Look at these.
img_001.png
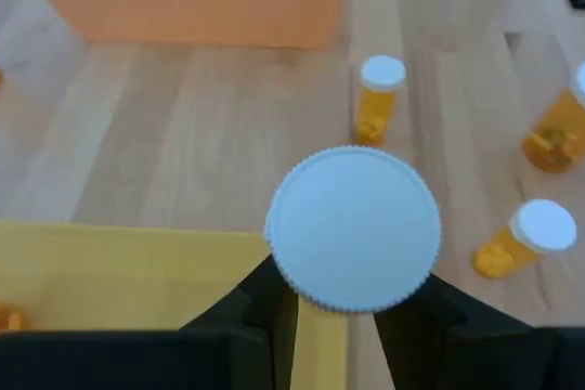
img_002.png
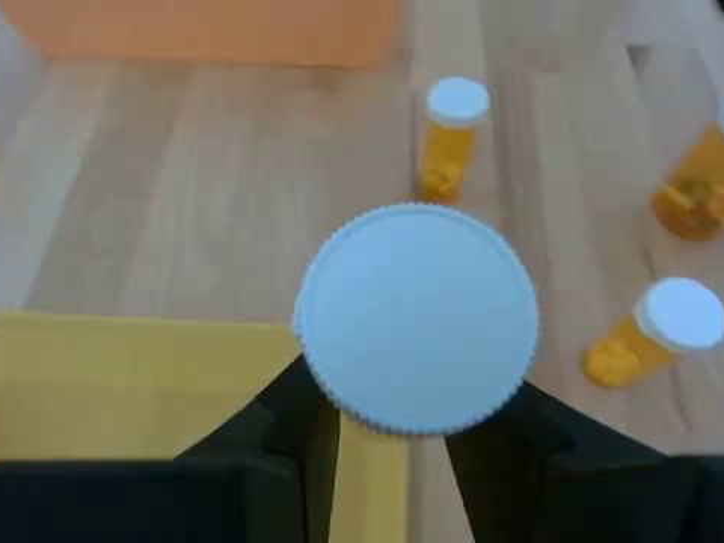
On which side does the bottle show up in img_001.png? Right.
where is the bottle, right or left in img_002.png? Right.
